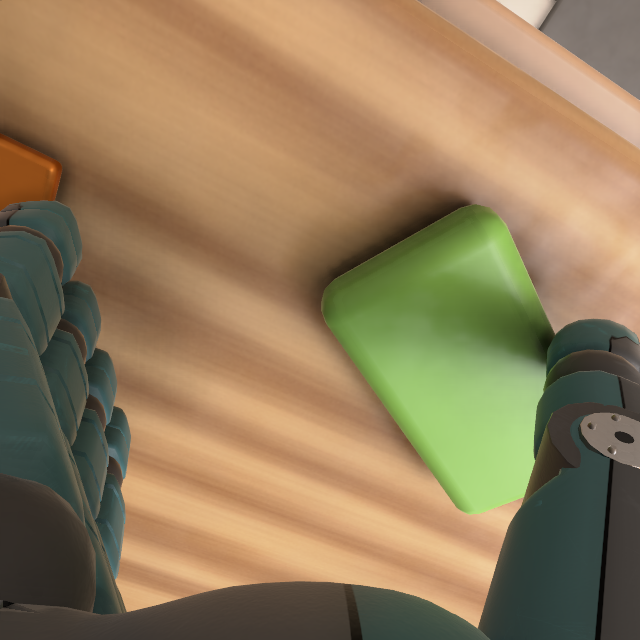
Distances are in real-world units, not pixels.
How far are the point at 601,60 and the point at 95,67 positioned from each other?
1060 mm

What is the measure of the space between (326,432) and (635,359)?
0.452 ft

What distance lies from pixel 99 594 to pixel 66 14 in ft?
0.553

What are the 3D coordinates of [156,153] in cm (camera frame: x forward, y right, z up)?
(17.1, -6.0, 6.1)

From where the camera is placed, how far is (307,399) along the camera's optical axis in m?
0.225

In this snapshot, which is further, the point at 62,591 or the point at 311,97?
the point at 311,97

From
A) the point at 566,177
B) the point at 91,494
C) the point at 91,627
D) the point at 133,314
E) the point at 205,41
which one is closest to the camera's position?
the point at 91,627

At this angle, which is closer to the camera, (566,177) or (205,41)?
(205,41)

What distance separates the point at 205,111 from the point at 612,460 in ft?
0.524

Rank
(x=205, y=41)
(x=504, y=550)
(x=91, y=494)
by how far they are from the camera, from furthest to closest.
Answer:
(x=205, y=41) → (x=91, y=494) → (x=504, y=550)

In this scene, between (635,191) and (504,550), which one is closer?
(504,550)

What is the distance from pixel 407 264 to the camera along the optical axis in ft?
0.541

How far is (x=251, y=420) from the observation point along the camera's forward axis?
0.760 feet

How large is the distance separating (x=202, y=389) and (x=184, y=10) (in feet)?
0.499

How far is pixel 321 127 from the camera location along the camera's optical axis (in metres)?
0.166

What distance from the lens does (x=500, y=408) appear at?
19.1 centimetres

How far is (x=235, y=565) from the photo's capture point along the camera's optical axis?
0.944 ft

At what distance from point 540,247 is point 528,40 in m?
0.083

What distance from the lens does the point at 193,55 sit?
0.156 meters

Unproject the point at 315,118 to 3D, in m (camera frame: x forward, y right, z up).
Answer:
(0.165, -0.002, 0.071)

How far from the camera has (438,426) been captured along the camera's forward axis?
0.643 ft

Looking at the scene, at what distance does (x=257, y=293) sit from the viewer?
0.649 ft

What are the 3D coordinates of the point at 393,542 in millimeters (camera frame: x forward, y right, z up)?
(276, 44, -132)
